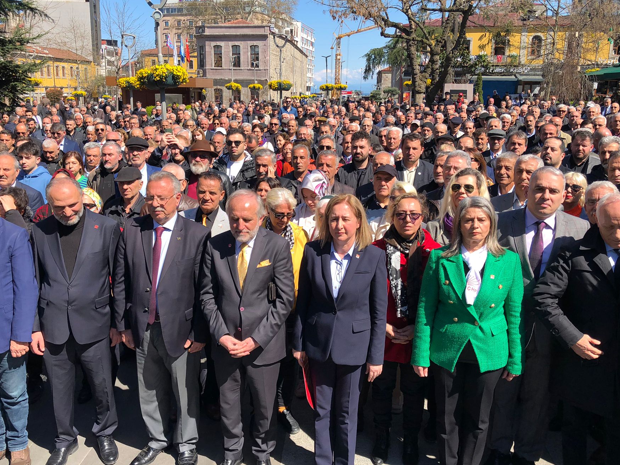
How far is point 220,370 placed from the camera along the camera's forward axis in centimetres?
344

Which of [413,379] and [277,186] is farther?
[277,186]

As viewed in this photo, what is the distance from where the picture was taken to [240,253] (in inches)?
133

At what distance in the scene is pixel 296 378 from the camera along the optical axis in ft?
13.9

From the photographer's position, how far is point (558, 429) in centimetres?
405

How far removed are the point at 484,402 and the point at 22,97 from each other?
23912 mm

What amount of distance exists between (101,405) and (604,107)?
1743 centimetres

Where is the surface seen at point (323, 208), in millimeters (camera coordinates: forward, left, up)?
(3710, -96, 179)

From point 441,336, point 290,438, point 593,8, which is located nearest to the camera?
point 441,336

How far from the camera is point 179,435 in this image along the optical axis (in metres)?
3.59

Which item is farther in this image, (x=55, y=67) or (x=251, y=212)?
(x=55, y=67)

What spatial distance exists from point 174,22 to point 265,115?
238ft

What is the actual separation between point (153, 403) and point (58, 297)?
3.33ft

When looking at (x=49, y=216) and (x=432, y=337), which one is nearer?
(x=432, y=337)

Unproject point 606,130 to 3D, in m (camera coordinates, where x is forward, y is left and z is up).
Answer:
(6.55, -3.81, 1.32)

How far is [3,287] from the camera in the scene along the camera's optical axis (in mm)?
3410

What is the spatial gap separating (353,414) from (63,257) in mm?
2246

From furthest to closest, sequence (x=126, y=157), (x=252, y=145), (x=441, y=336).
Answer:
1. (x=252, y=145)
2. (x=126, y=157)
3. (x=441, y=336)

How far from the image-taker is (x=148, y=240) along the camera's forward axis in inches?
138

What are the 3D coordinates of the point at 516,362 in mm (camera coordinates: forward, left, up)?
(3137, -1266, -801)

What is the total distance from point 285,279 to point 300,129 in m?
5.38

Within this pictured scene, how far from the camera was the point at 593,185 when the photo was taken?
3699 millimetres

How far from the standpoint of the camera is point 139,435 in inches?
155
